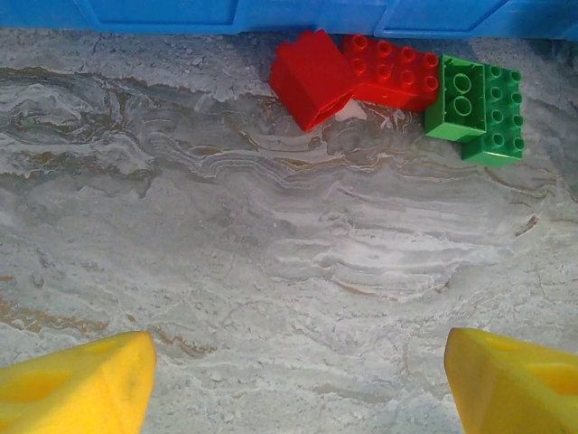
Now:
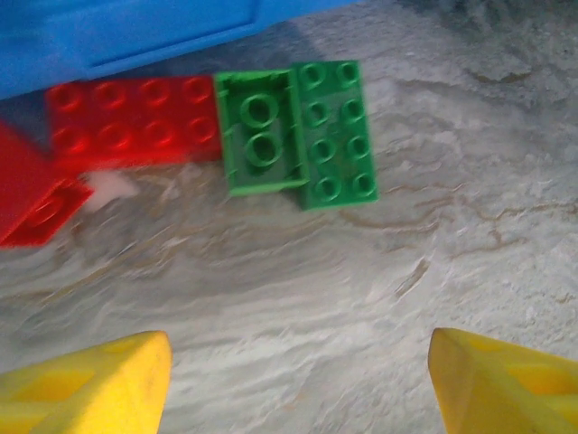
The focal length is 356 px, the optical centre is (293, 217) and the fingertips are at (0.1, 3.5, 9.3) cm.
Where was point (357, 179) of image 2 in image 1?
[514, 140]
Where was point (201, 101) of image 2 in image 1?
[432, 67]
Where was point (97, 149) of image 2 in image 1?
[373, 77]
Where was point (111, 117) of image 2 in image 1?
[382, 61]
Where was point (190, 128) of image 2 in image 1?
[424, 80]
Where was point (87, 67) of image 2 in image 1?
[382, 28]
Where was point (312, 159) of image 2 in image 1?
[489, 120]
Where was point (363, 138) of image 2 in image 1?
[520, 116]
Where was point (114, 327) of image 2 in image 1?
[338, 199]
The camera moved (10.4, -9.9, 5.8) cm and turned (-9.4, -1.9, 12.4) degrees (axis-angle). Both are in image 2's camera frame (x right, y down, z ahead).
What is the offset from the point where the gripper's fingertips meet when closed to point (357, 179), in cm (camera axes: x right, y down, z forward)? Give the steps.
In image 1: (514, 140)
Lens distortion: small
Corrected for the turn = (514, 140) rotated by (9.4, 1.9, -12.4) degrees = (515, 22)
Parallax in x = 515 - 357 = 158 px
Pixels from centre = 515 - 293 = 222 px
Depth = (focal length × move right - pixels from centre × move ahead) / parallax = (356 × 10.4 - 222 × 5.8) / 158 = (3702.4 - 1287.6) / 158 = 2414.8 / 158 = 15.3 cm
Right of the camera = (x - centre x) × depth / focal length = (357 - 293) × 15.3 / 356 = 2.8 cm
Down from the camera = (y - centre y) × depth / focal length = (179 - 217) × 15.3 / 356 = -1.6 cm
From the fingertips = (right, down, depth) - fingertips = (2.8, -1.6, 15.3) - (0.1, 3.5, 9.3) = (2.7, -5.1, 6.0) cm
If I closed now, would that point be between the fingertips? no
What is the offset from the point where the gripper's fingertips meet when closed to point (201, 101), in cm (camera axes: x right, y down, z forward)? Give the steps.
In image 1: (432, 67)
Lens distortion: small
Corrected for the turn = (432, 67) rotated by (9.4, 1.9, -12.4) degrees = (414, -42)
Parallax in x = 414 - 201 = 213 px
Pixels from centre = 414 - 293 = 121 px
Depth = (focal length × move right - pixels from centre × move ahead) / parallax = (356 × 10.4 - 121 × 5.8) / 213 = (3702.4 - 701.8) / 213 = 3000.6 / 213 = 14.1 cm
Right of the camera = (x - centre x) × depth / focal length = (201 - 293) × 14.1 / 356 = -3.6 cm
Down from the camera = (y - centre y) × depth / focal length = (101 - 217) × 14.1 / 356 = -4.6 cm
From the fingertips = (right, down, depth) - fingertips = (-3.6, -4.6, 14.1) - (0.1, 3.5, 9.3) = (-3.7, -8.1, 4.8) cm
If I closed now, would that point be between the fingertips? no
